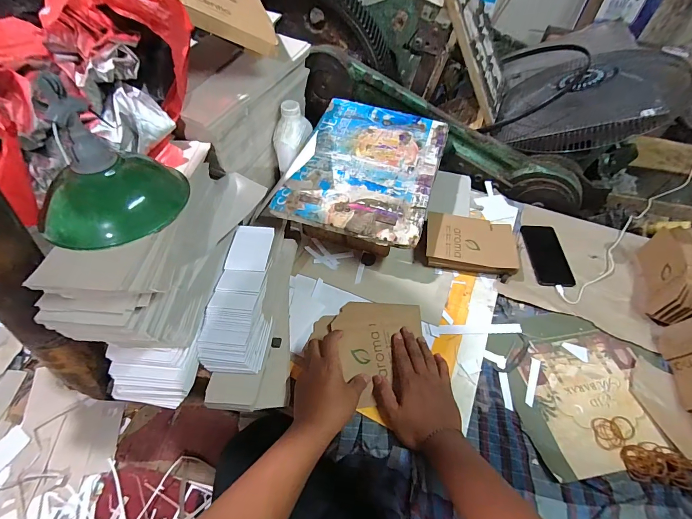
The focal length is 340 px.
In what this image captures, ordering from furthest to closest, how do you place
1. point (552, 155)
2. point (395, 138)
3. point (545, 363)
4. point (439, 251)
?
point (552, 155) → point (395, 138) → point (439, 251) → point (545, 363)

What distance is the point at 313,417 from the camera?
46.0 centimetres

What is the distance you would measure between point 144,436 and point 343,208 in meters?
1.076

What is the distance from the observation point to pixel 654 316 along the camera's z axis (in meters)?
0.677

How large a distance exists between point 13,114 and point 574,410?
0.952m

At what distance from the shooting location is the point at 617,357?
64.0 centimetres

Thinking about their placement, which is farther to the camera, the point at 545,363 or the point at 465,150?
the point at 465,150

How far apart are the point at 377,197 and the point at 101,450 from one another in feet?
3.962

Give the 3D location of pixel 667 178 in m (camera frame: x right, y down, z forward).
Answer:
(1.047, -0.265, 1.121)

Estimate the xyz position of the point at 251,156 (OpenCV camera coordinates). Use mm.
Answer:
(-196, -214, 714)

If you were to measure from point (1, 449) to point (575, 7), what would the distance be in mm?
3195

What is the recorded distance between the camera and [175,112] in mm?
577

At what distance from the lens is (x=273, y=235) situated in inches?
26.54

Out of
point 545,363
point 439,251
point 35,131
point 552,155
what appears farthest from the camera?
point 552,155

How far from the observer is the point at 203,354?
541 millimetres

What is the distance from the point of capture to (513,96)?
41.53 inches

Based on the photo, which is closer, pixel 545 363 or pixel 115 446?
pixel 545 363

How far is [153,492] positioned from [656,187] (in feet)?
6.203

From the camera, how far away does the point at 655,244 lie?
29.16 inches

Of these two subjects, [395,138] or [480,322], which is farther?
[395,138]

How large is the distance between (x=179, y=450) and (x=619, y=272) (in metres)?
1.374

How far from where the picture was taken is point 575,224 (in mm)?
849

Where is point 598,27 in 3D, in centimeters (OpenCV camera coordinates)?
(88.7, -81.2, 120.5)
